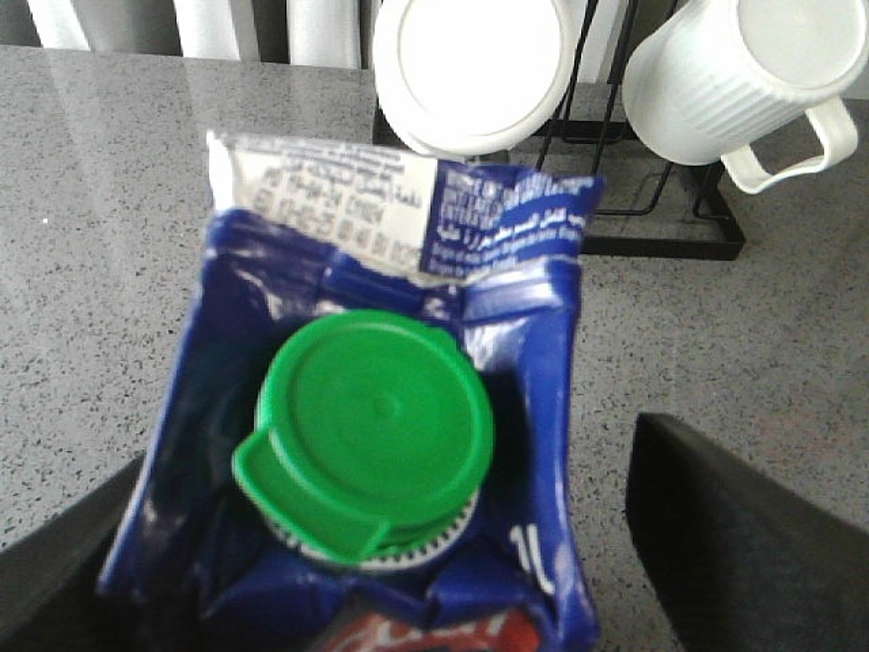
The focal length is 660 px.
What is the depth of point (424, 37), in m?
0.28
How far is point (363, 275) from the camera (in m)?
0.10
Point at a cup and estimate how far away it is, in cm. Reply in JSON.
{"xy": [728, 71], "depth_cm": 30.2}
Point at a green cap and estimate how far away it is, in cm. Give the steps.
Pixel: (367, 455)
Edge pixels: (261, 392), (480, 484)
Size in the image = sqrt((480 - 261)^2 + (484 - 392)^2) = 238 px
Real size ≈ 2.9 cm
Distance = focal length * real size / size in the image = 660 * 2.9 / 238 = 8.0 cm
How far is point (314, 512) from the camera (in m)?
0.07
